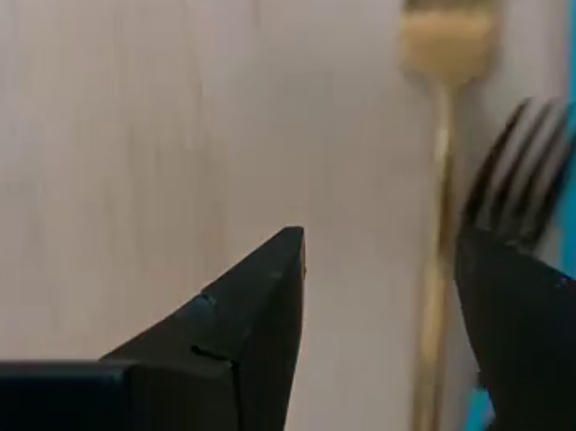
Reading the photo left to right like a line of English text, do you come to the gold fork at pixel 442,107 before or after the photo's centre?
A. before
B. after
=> B.
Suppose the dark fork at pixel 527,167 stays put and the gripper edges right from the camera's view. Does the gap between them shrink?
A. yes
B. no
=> A.
